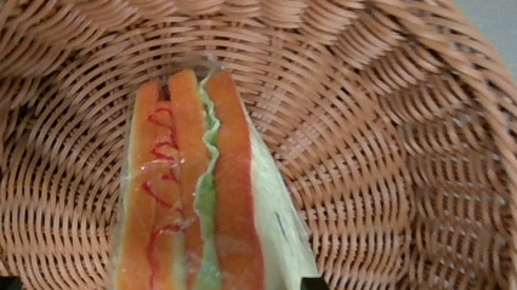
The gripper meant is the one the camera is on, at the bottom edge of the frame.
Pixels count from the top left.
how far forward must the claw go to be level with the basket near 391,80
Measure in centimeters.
5.9
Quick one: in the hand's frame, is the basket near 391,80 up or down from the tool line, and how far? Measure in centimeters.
up: 6.8
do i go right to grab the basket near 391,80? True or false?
true
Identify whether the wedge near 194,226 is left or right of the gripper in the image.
right
